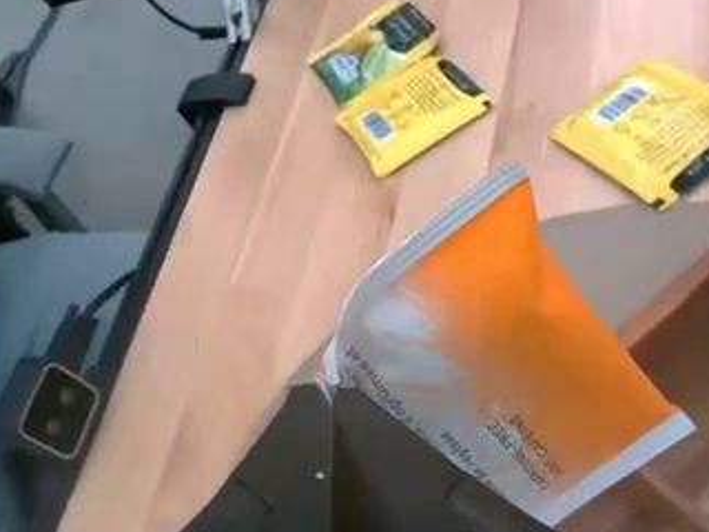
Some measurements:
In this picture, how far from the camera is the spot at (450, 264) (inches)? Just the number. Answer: 4.6
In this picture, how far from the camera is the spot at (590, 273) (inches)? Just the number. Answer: 13.4
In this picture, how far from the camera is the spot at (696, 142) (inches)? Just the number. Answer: 14.0
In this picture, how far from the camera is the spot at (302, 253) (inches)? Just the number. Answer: 16.2
